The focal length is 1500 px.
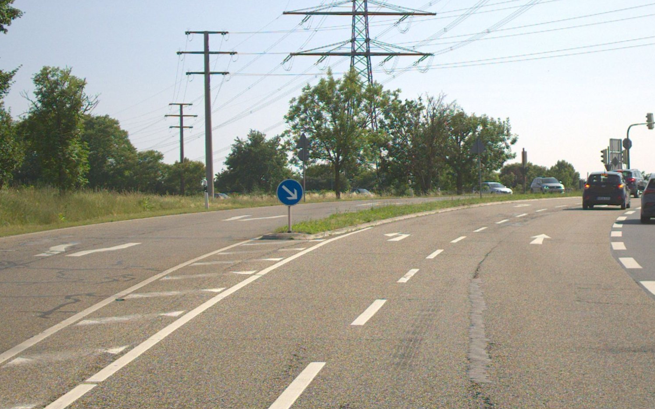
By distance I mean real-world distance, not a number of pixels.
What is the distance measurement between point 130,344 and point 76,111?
39.3m

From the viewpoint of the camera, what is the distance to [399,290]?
1942 centimetres

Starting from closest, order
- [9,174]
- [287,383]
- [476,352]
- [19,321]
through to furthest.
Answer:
[287,383] → [476,352] → [19,321] → [9,174]

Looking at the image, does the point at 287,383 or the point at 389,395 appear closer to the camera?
the point at 389,395

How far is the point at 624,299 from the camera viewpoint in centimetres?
1857

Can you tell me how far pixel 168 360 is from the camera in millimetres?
12153

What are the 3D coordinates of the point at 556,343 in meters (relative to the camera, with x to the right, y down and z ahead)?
(2.08, 1.25, 13.56)

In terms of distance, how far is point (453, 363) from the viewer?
1196 centimetres

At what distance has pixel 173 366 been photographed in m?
11.7

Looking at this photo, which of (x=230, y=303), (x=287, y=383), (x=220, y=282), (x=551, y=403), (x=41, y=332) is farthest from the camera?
(x=220, y=282)

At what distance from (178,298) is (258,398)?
790 centimetres

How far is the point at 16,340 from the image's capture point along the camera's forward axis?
13.6 metres

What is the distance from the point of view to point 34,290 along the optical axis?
19080 millimetres

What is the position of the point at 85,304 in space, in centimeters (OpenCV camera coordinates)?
(-273, 113, 1705)

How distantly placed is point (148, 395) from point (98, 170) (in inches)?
1690

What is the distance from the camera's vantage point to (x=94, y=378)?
1115 centimetres

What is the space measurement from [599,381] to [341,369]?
196 centimetres

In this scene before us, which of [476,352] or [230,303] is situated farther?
[230,303]

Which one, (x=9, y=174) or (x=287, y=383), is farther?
(x=9, y=174)

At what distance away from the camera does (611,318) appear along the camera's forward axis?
1605cm

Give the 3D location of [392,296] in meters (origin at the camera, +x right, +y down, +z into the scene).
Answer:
(0.79, 1.12, 18.33)

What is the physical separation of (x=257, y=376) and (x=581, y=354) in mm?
3054

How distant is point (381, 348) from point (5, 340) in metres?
3.37
